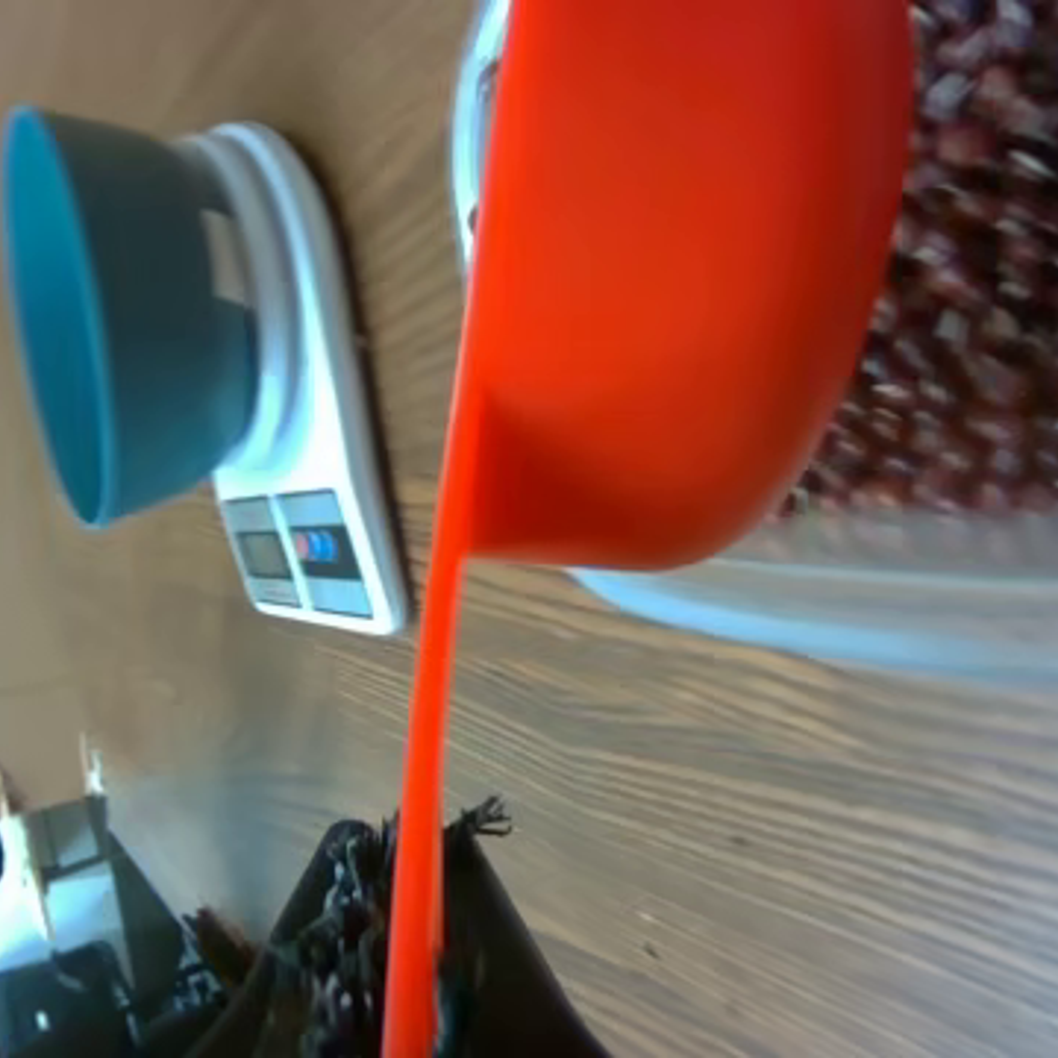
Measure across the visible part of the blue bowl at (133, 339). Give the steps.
True size: about 13.9 cm
Opposite edges: (80, 120), (173, 494)
Size in the image = sqrt((173 - 80)^2 + (494 - 120)^2) = 385 px
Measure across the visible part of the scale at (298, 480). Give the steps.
True size: about 21.4 cm
Opposite edges: (228, 124), (327, 625)
Size in the image = sqrt((327 - 228)^2 + (625 - 124)^2) = 511 px
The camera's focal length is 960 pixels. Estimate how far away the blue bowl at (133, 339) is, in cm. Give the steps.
Depth = focal length * true size / size in the image = 960 * 13.9 / 385 = 34.7 cm
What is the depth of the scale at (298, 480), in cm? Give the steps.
Depth = focal length * true size / size in the image = 960 * 21.4 / 511 = 40.2 cm
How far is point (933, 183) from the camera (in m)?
0.15
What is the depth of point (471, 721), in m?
0.36
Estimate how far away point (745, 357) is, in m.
0.09
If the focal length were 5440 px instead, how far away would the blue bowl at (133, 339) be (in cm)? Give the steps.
Depth = focal length * true size / size in the image = 5440 * 13.9 / 385 = 196.4 cm
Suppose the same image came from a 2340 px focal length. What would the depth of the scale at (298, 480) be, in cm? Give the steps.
Depth = focal length * true size / size in the image = 2340 * 21.4 / 511 = 98.0 cm
